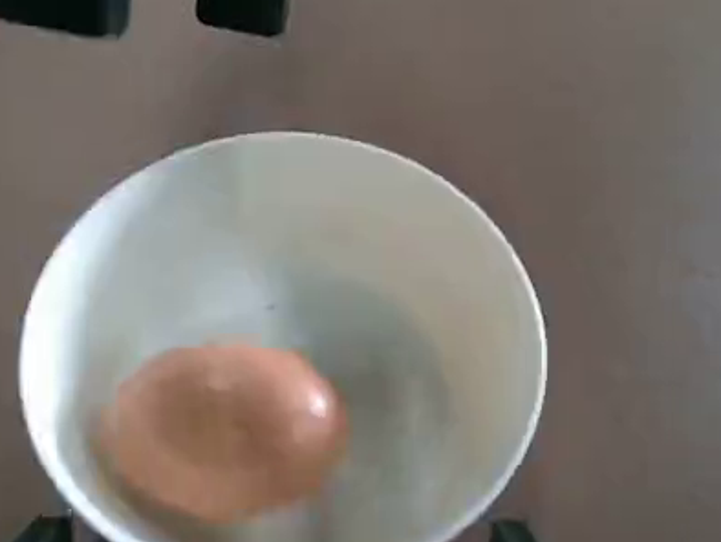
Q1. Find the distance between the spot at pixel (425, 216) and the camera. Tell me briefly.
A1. Maybe 18.2 cm.

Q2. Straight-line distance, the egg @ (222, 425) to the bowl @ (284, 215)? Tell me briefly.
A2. Looks like 5.8 cm.

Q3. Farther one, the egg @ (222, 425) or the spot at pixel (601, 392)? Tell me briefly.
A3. The spot at pixel (601, 392) is farther.

